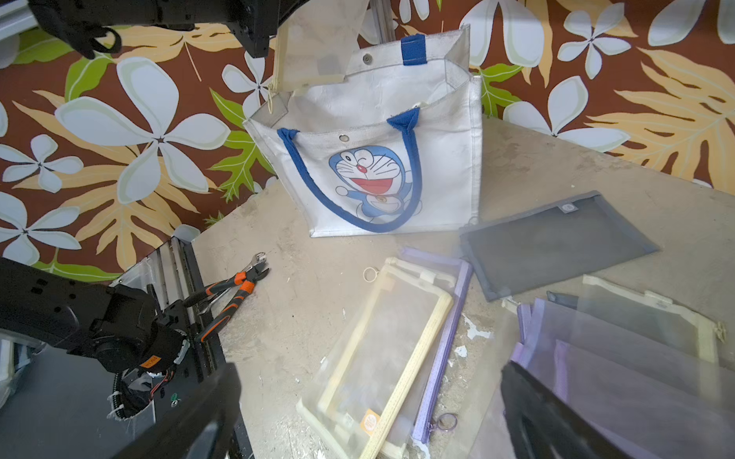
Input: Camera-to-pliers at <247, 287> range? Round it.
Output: 19 inches
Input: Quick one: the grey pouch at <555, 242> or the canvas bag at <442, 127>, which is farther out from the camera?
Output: the grey pouch
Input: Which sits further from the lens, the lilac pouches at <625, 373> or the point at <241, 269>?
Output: the point at <241, 269>
